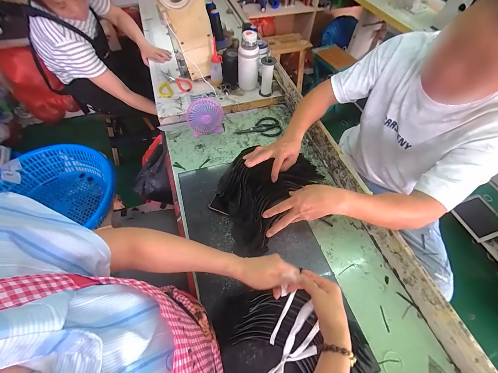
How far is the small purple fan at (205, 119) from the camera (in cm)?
84.1
